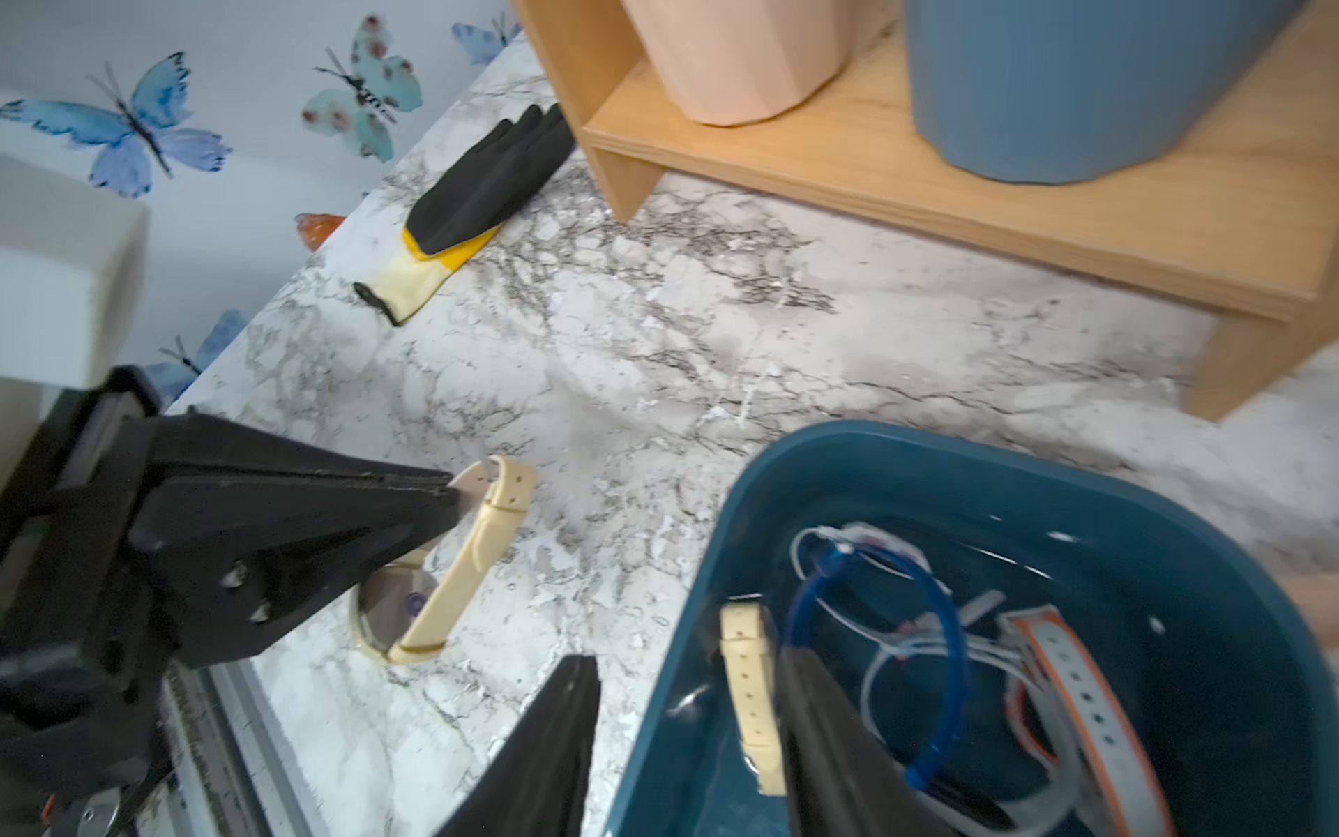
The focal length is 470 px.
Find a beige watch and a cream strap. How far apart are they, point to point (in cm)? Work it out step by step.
Beige watch: at (406, 612), depth ≈ 16.3 cm
Cream strap: at (504, 503), depth ≈ 14.2 cm
Difference across the image ≈ 5.7 cm
Depth difference = 16.3 − 14.2 = 2.1 cm
Total distance = √(difference across the image² + depth difference²) = √(5.7² + 2.1²) = 6.1 cm
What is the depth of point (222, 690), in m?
0.308
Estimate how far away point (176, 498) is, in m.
0.119
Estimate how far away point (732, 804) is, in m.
0.196
